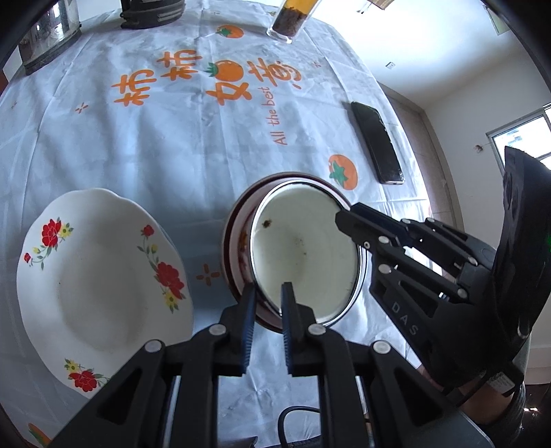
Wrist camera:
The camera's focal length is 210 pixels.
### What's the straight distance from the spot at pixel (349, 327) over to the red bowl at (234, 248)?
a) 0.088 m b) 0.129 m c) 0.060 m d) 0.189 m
d) 0.189 m

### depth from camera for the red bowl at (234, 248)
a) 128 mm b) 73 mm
a) 128 mm

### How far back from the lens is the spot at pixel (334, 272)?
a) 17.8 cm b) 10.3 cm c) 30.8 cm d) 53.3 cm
a) 17.8 cm

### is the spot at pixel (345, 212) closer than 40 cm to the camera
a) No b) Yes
b) Yes

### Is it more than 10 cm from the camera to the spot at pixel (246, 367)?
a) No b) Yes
a) No

